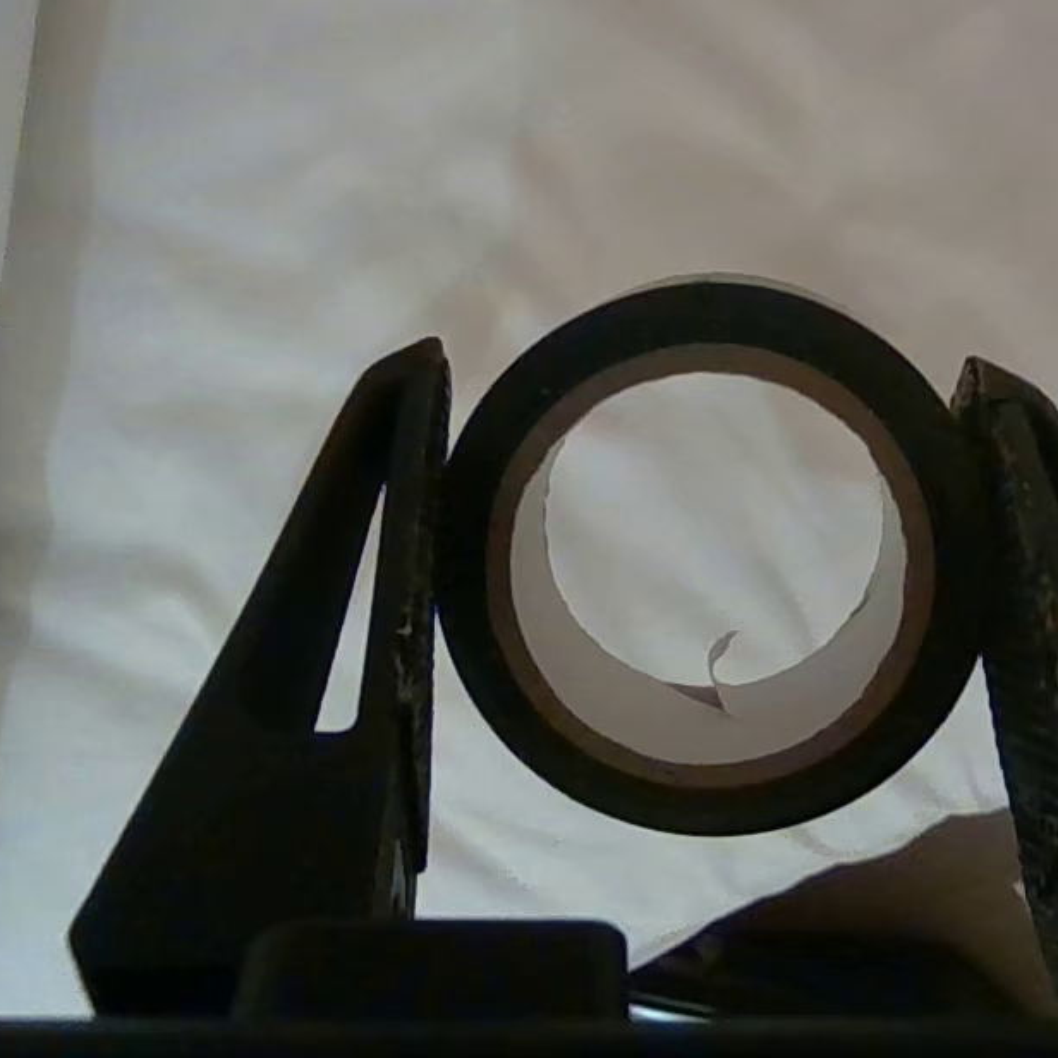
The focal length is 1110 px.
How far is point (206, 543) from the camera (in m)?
0.249
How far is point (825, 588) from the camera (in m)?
0.215
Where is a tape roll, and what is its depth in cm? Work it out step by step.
Position in the image: (699, 760)
Edges: (711, 279), (711, 833)
Span in pixels = 833 - 279 = 554 px
True span ≈ 4.6 cm
Distance = focal length × true span / span in pixels = 1110 × 4.6 / 554 = 9.2 cm
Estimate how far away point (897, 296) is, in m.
0.202
